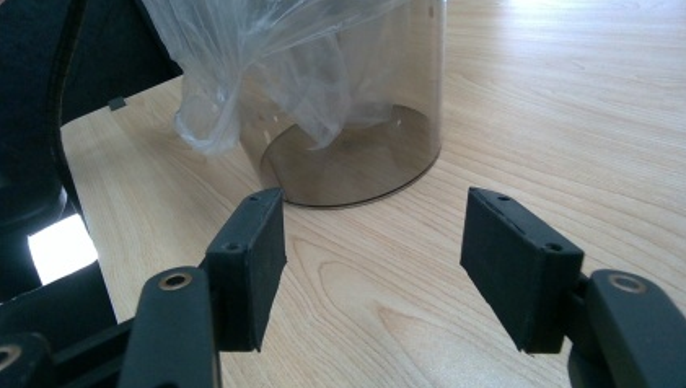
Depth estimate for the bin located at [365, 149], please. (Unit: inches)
8.0 in
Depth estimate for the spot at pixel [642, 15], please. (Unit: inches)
14.3 in
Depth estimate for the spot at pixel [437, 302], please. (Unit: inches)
6.3 in
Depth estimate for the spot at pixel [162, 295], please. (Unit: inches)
2.4 in
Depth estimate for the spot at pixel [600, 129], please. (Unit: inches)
9.1 in
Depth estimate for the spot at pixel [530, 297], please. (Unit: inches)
2.8 in
